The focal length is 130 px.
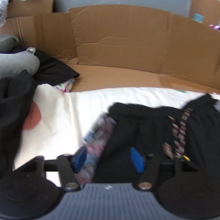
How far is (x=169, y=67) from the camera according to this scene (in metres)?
0.368

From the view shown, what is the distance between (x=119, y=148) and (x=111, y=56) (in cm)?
31.0

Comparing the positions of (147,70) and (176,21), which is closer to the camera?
(176,21)

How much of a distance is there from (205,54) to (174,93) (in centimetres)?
19.1

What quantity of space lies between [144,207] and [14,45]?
20.72 inches

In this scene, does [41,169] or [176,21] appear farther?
[176,21]

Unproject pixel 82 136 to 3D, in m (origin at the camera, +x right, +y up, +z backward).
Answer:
(-0.053, -0.050, -0.233)

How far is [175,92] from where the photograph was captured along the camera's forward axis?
0.316 m

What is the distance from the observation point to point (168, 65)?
364 millimetres

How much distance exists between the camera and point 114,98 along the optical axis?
0.966ft

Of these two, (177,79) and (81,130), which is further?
(177,79)

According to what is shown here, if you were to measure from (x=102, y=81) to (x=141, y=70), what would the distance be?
14.2cm

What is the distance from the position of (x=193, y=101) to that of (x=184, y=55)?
0.170 metres

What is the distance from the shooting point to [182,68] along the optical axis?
354 millimetres

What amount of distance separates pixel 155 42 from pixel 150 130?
272mm

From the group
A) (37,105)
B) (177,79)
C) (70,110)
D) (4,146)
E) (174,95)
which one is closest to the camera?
(4,146)

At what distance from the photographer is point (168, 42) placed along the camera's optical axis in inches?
12.20

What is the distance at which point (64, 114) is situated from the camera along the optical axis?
0.843 feet

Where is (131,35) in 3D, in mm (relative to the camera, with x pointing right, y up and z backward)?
(64, 225, -326)

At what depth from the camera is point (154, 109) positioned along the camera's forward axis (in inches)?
9.53

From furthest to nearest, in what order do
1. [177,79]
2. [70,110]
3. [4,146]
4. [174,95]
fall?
[177,79] > [174,95] > [70,110] > [4,146]

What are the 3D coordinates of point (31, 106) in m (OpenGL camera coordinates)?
(-0.163, 0.011, -0.224)

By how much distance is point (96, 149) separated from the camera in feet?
0.615
